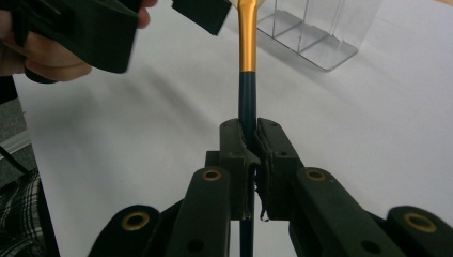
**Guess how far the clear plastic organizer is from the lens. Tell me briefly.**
Approximately 0.223 m.

